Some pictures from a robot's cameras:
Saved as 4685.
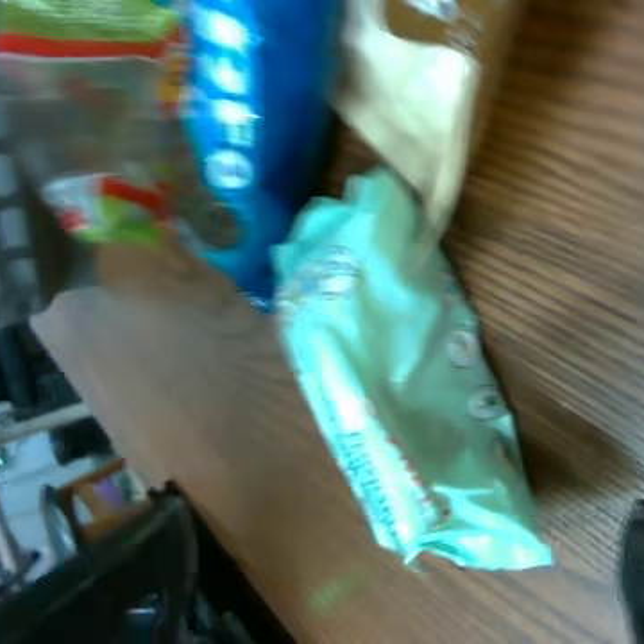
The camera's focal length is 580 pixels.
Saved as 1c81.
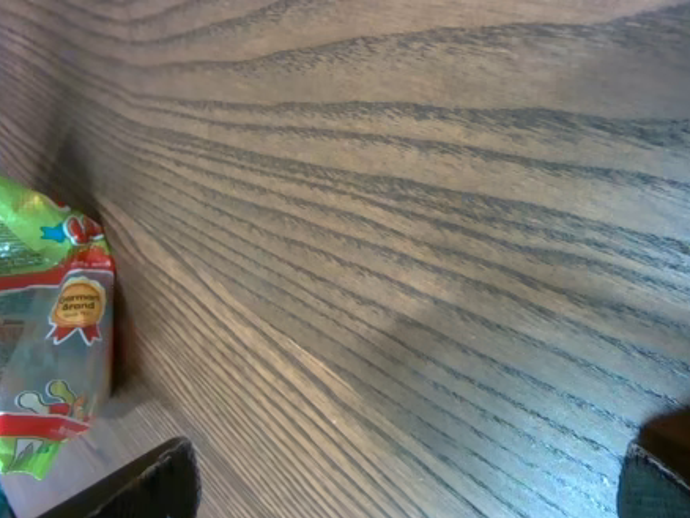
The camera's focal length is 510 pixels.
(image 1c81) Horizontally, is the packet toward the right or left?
Left
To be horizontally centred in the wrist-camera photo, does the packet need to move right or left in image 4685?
Left
